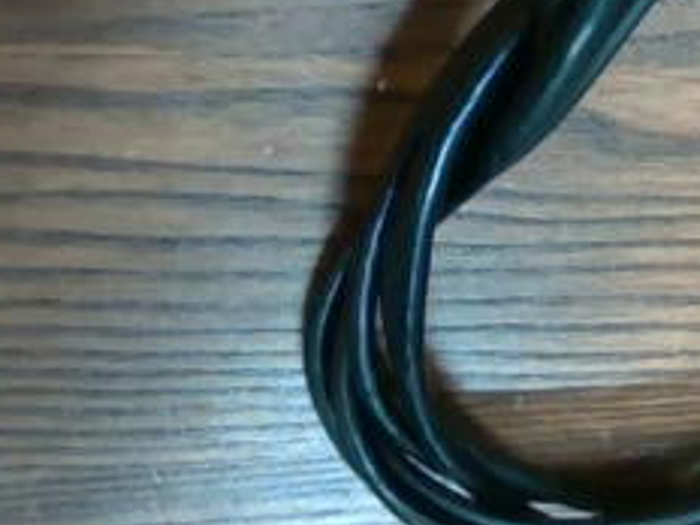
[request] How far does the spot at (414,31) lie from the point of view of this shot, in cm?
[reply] About 14.6 cm
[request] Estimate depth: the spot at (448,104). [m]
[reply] About 0.128 m
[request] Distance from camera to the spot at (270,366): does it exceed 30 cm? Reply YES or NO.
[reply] NO
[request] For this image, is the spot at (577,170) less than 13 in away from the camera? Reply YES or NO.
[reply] YES
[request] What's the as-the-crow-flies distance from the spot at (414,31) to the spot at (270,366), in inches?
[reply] About 2.4 in
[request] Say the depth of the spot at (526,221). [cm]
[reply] About 16.1 cm
